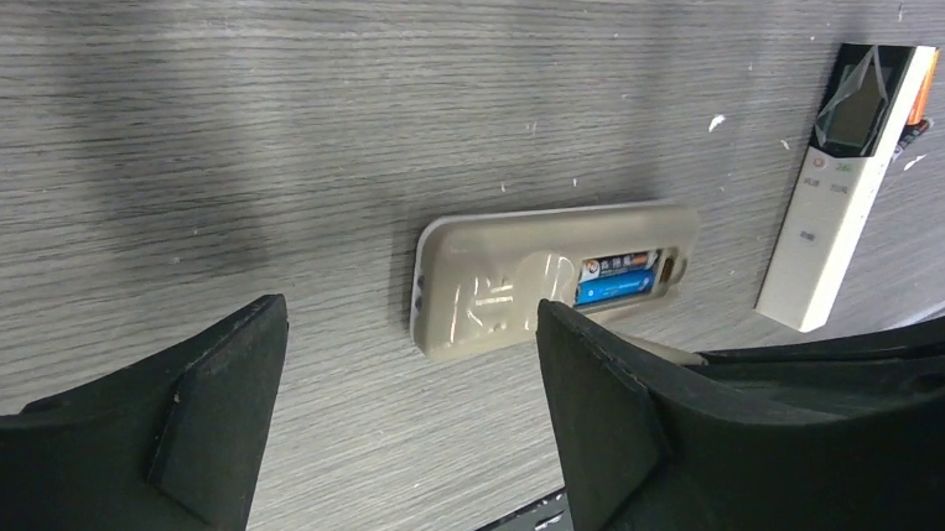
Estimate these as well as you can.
The side offset from the fingertips to the blue battery works out to 8.7 cm right.
To line the gripper up with the beige battery cover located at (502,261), it needs to move 3.0 cm right.
Relative to the jaws, the side-to-side position of the white remote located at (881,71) is 22.0 cm right.
Along where the gripper points, the separation between its tips and the blue battery is 4.2 cm.
